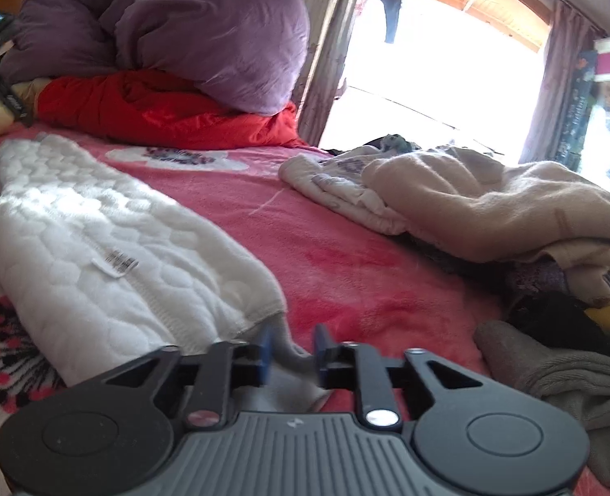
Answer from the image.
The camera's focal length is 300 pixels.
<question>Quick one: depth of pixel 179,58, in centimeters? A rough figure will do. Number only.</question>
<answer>45</answer>
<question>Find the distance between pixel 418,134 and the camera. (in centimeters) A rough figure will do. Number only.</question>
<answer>304</answer>
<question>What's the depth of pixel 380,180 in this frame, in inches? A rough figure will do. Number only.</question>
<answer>16</answer>
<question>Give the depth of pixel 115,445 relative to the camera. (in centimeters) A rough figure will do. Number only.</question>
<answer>4</answer>
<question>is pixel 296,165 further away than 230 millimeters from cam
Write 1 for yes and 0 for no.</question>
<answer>1</answer>
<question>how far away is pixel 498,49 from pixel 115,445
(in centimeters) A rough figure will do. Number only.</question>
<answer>381</answer>
